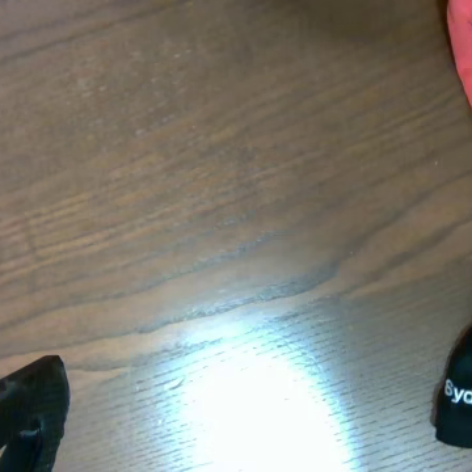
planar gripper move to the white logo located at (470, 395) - 11.7 cm right, 12.1 cm down
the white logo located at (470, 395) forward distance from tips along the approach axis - 11.9 cm
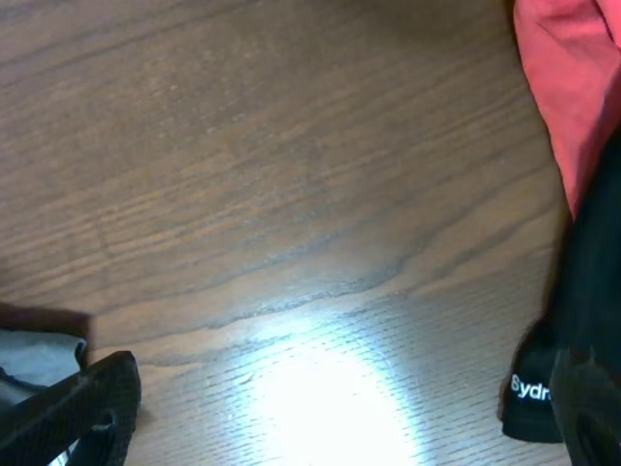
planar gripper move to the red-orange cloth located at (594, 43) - 13.4 cm right, 7.0 cm up
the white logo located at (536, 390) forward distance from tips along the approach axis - 11.7 cm
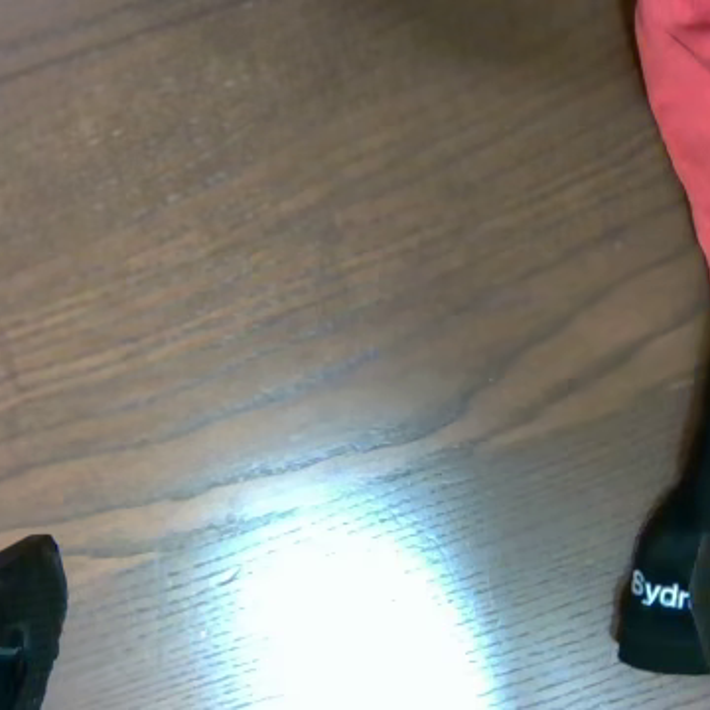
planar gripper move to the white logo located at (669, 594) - 11.6 cm right, 12.0 cm down
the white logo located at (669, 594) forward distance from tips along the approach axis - 11.7 cm
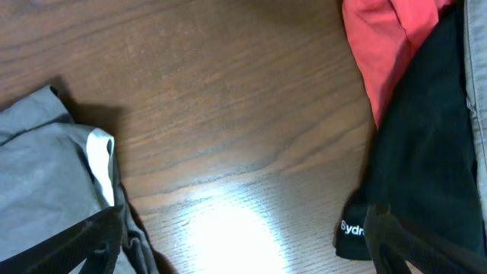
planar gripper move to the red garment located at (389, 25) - 13.7 cm right, 7.0 cm up
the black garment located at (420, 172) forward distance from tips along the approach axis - 13.2 cm
